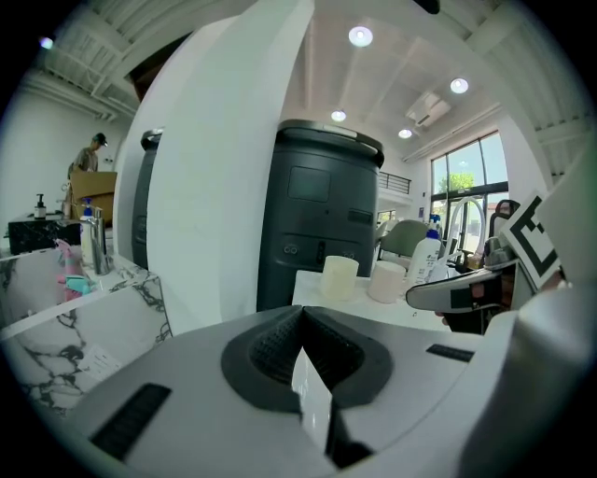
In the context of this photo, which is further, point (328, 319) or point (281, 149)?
point (281, 149)

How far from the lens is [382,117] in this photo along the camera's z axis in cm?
398.2

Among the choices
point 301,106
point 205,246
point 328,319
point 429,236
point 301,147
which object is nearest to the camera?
point 328,319

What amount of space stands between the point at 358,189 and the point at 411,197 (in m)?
7.535

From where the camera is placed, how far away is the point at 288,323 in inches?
3.30

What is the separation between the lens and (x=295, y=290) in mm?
314

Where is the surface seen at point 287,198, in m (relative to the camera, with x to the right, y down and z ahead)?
(-0.047, -0.144, 0.503)

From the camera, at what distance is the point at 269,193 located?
0.510 metres

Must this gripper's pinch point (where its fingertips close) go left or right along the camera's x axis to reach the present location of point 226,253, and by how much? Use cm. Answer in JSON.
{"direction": "left", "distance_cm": 14.8}

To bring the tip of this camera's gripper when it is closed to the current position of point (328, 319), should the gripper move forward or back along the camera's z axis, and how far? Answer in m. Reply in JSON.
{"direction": "back", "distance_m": 0.028}

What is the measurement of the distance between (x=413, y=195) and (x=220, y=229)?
803.2 cm

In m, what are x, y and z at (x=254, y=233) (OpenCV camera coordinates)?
(-0.131, -0.011, 0.387)

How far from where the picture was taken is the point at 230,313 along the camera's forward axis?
0.274 metres

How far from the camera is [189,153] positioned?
206 mm

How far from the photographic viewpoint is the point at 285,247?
51.9cm

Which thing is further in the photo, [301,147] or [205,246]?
[301,147]

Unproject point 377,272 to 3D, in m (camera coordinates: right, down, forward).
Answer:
(0.198, 0.089, 0.333)

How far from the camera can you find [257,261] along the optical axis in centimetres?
45.2

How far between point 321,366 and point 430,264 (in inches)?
16.87

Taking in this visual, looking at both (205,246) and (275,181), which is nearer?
(205,246)

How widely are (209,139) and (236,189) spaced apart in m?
0.112

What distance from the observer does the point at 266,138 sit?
0.347 meters

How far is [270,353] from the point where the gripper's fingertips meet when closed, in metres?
0.052

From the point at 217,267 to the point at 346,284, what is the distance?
10.88 inches

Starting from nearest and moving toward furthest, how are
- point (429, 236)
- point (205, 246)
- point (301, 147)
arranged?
point (205, 246), point (429, 236), point (301, 147)

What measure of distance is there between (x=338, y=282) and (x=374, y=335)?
262 millimetres

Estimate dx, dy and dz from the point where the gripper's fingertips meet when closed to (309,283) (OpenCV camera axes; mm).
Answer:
(15, 69, 255)
